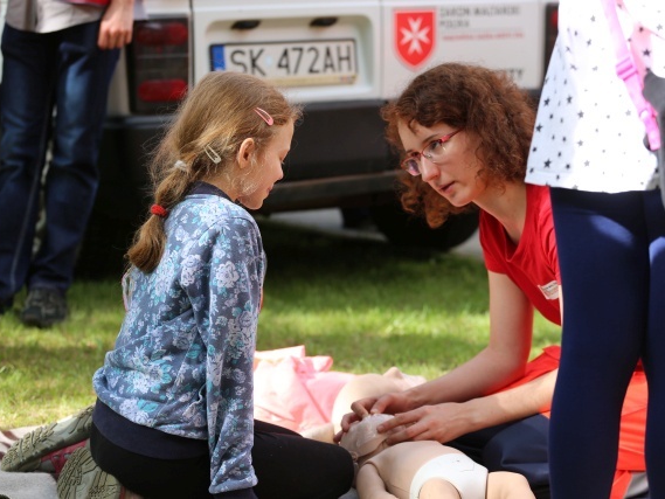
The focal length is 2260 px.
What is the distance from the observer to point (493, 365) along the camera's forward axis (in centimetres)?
605

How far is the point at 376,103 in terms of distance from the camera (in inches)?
366

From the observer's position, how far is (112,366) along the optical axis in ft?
16.5

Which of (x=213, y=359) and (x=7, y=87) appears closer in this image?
(x=213, y=359)

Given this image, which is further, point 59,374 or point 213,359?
point 59,374

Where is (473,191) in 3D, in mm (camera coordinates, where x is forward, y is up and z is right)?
(5365, 139, 335)

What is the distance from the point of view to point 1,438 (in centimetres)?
623

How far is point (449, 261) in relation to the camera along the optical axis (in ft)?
38.0

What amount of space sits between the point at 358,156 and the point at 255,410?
295cm

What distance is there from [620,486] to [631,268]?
3.57 feet

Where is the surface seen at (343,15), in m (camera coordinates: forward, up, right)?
(9.13, 0.94, 0.04)

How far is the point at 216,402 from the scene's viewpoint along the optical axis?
4693 millimetres

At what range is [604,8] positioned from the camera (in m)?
4.31

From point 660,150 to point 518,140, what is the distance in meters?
1.37

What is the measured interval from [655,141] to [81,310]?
5.20 metres

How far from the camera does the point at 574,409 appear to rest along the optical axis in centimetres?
444

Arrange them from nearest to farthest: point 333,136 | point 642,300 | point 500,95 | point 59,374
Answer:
point 642,300 < point 500,95 < point 59,374 < point 333,136

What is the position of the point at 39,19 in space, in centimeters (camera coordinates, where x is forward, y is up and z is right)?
(808, 82, -105)

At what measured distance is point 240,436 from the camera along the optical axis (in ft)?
15.5

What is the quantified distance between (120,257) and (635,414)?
18.3 feet

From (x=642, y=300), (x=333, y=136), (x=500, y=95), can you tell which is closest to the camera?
(x=642, y=300)

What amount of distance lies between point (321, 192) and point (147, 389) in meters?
4.50

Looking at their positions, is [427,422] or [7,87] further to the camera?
[7,87]
